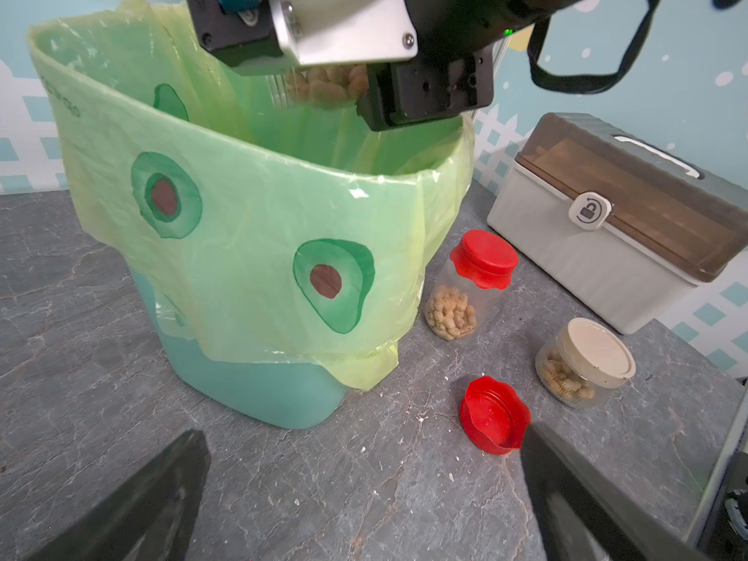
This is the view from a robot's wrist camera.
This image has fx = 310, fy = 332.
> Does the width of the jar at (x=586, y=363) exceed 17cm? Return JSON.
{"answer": false}
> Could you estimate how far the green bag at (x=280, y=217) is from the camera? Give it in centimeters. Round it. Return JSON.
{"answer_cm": 12}
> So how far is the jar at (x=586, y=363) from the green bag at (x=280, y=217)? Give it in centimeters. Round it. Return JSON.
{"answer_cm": 38}
